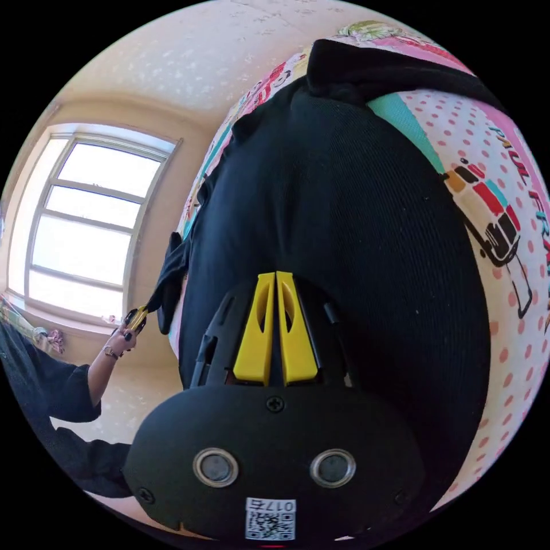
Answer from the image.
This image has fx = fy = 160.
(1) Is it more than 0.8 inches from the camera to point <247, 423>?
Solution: yes
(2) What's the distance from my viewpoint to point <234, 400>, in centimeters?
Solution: 4.5 centimeters
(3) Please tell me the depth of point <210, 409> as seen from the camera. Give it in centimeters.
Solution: 4.1 centimeters
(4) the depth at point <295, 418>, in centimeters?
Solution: 4.0 centimeters
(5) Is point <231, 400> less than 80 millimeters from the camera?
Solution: yes
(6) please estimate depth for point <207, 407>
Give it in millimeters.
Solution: 42 millimeters
